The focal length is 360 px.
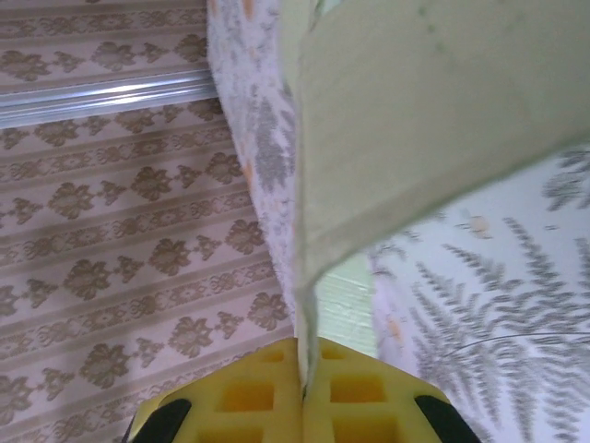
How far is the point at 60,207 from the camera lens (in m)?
0.610

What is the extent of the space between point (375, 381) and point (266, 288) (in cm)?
59.2

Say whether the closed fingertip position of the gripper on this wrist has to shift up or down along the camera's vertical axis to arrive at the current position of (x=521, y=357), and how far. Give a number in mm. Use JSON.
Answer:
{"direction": "down", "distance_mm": 25}

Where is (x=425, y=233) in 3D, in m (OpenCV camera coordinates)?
(0.071, 0.007, 0.200)

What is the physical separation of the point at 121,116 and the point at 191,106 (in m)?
0.132

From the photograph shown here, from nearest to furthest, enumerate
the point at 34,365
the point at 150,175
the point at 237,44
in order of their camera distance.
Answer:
the point at 237,44 < the point at 34,365 < the point at 150,175

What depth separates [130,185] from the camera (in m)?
0.647

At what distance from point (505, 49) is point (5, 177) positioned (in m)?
0.744

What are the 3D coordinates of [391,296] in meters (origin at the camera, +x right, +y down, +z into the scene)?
(0.066, 0.053, 0.253)

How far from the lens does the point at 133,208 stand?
0.638m

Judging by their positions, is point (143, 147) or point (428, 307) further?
point (143, 147)

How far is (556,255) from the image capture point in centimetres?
13.1

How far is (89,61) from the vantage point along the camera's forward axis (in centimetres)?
60.0

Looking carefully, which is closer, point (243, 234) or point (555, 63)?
point (555, 63)

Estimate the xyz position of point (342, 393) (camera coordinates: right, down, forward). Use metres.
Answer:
(0.009, 0.035, 0.072)

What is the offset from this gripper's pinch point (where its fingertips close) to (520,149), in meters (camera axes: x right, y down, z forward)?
(0.071, -0.059, 0.022)

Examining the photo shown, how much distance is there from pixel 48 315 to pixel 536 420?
25.35 inches

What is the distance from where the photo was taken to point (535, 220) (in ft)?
0.445

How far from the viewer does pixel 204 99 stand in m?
0.729

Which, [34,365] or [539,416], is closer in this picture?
[539,416]

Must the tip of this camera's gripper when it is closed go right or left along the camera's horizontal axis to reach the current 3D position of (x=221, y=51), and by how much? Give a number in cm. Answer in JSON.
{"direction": "left", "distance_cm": 11.7}

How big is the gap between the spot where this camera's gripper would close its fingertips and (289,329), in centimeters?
56.8

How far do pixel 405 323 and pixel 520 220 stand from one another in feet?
0.411

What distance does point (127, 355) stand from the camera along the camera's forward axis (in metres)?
0.569

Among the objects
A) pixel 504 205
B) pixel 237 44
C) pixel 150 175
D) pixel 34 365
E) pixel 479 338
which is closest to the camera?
pixel 504 205

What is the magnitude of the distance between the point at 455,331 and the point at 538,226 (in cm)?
8.5

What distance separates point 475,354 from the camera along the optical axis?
0.612ft
